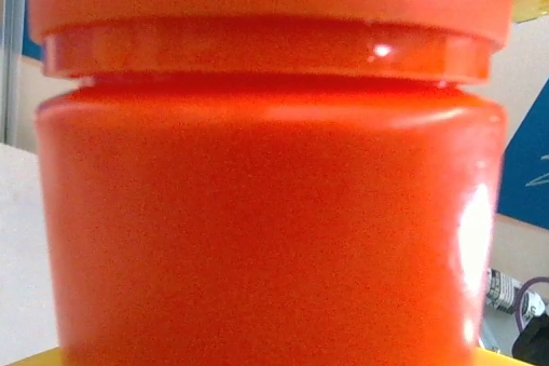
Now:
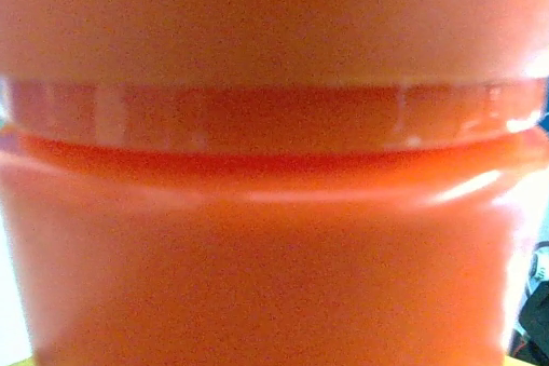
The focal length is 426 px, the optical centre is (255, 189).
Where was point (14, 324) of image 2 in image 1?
[13, 314]
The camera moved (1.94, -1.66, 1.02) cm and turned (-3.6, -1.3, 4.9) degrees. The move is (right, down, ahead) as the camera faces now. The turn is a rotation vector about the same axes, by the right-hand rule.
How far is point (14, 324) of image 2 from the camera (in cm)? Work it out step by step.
Match in image 1: (13, 314)
Lens distortion: small
Without the rotation = (13, 314) rotated by (3.6, 1.3, -4.9) degrees = (40, 303)
Disparity in x = 40 - 14 = 26 px
Pixels from centre = 40 - 255 = -215 px
Depth = (focal length × move right - pixels from centre × move ahead) / disparity = (426 × 1.94 - (-215) × 1.02) / 26 = (826.44 - (-219.3)) / 26 = 1045.74 / 26 = 40.2 cm
